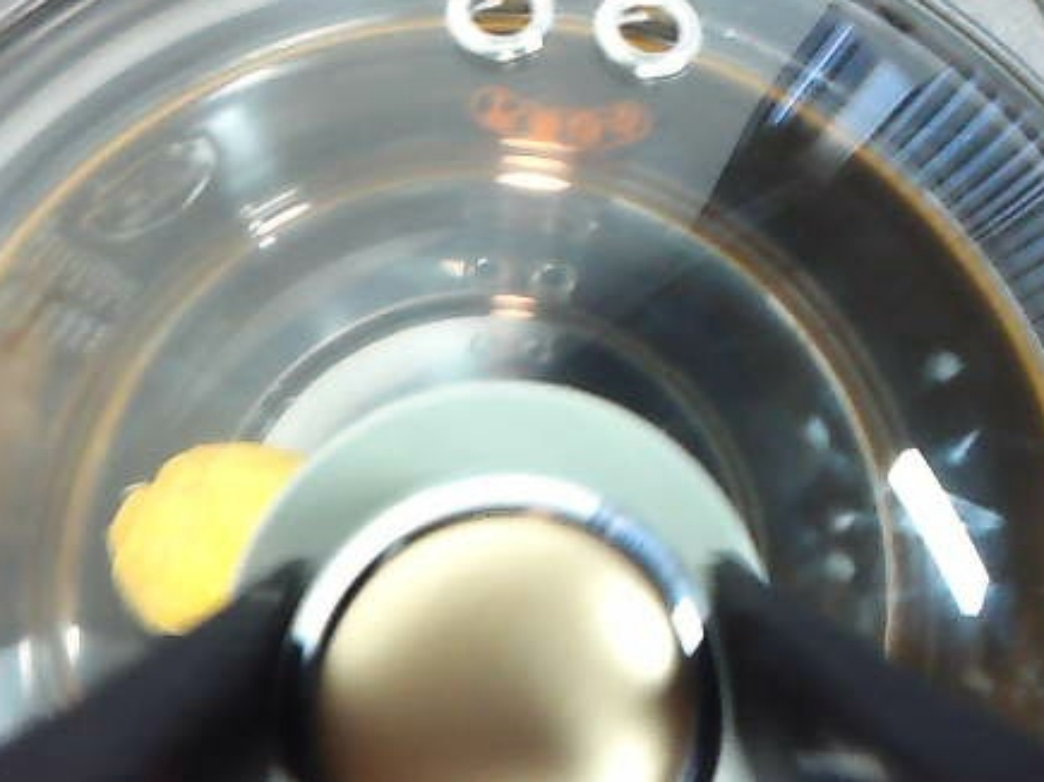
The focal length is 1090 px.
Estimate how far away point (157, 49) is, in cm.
18.5
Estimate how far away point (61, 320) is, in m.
0.199
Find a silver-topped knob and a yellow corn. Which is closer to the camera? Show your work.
Silver-topped knob: pixel (505, 526), depth ≈ 10.7 cm
Yellow corn: pixel (190, 531), depth ≈ 20.6 cm
Depths: 10.7 < 20.6
Closer: silver-topped knob
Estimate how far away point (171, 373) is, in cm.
21.5
